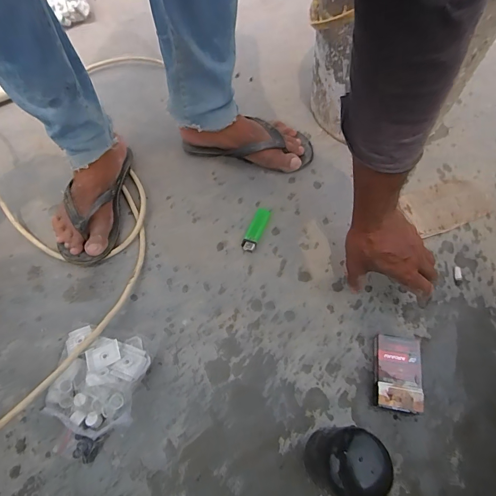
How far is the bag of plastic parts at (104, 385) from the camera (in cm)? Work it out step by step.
Endpoints: (131, 337), (88, 463)
True size ≈ 17.9 cm
Size in the image = √((131 − 88)² + (463 − 337)²) = 133 px
Focal length ≈ 340 px
Depth = focal length × true size ÷ size in the image = 340 × 17.9 ÷ 133 = 45.8 cm
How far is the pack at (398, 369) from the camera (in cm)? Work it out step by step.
Endpoints: (398, 337), (398, 411)
True size ≈ 10.1 cm
Size in the image = 411 − 337 = 74 px
Depth = focal length × true size ÷ size in the image = 340 × 10.1 ÷ 74 = 46.4 cm
